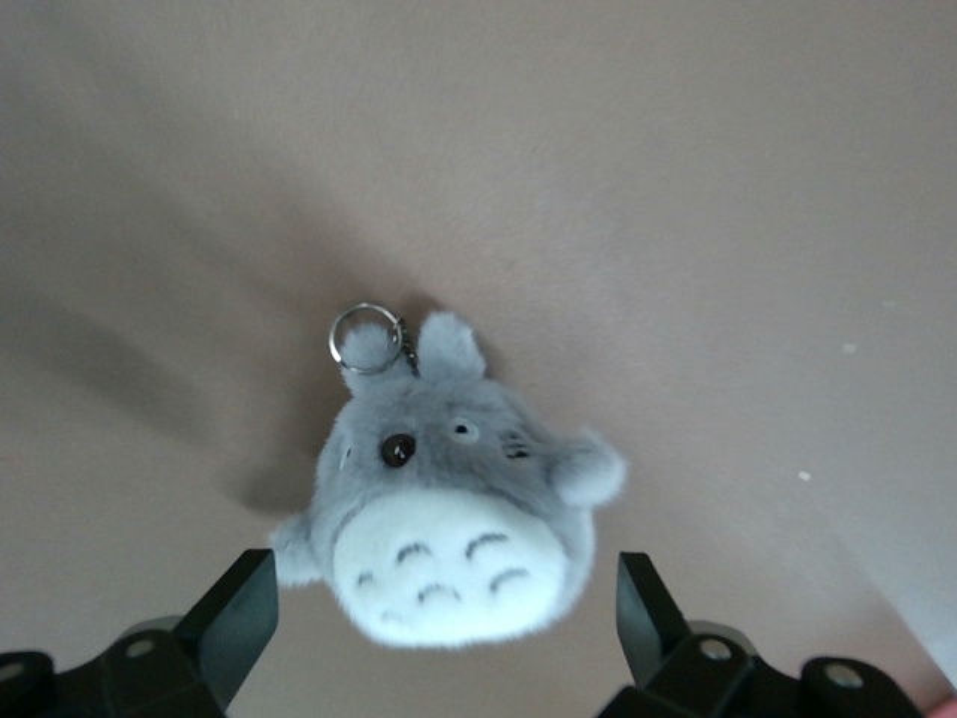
Question: How far away from the fingertips is the grey plush keychain? A rough figure will do.
Answer: 3 cm.

